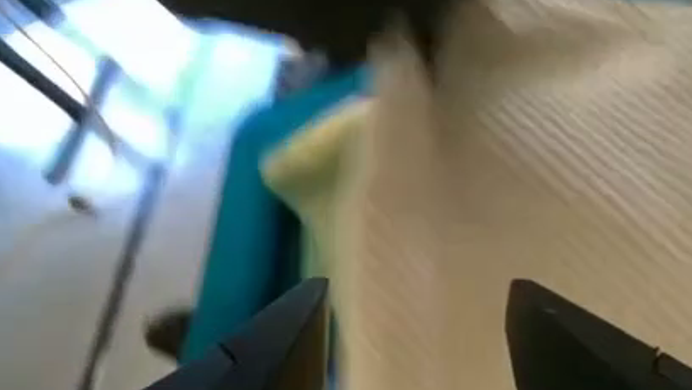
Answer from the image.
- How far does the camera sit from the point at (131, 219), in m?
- Approximately 2.005 m.
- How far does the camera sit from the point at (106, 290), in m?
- Approximately 1.839 m.
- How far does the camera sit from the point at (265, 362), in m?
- Approximately 0.070 m.
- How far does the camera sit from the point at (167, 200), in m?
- Approximately 1.966 m.
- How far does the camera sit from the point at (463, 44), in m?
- Approximately 0.191 m.
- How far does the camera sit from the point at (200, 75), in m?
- Approximately 2.369 m.
